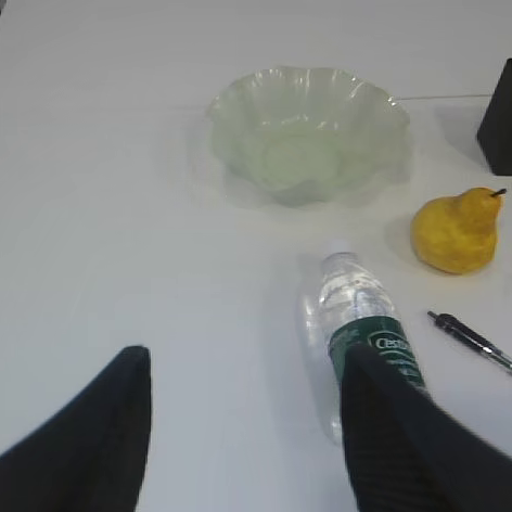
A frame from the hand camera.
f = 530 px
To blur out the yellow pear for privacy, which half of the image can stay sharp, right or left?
left
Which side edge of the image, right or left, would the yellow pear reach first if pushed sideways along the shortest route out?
right
